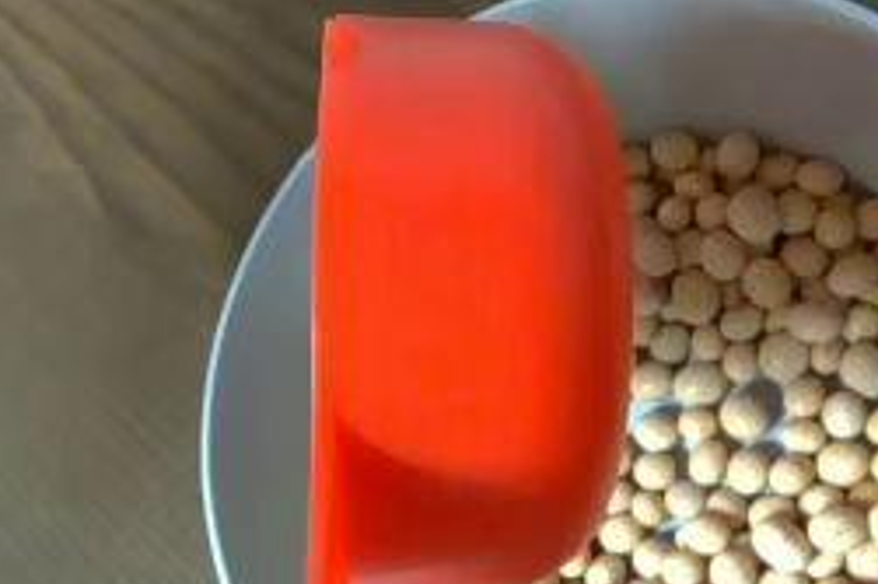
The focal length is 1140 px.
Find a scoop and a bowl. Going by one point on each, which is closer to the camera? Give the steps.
Scoop: pixel (473, 298), depth ~ 10.0 cm
Bowl: pixel (722, 50), depth ~ 15.9 cm
Compare the depths: 10.0 < 15.9
Answer: scoop
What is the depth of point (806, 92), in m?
0.158
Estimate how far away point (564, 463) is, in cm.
10.2
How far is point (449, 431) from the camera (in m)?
0.100
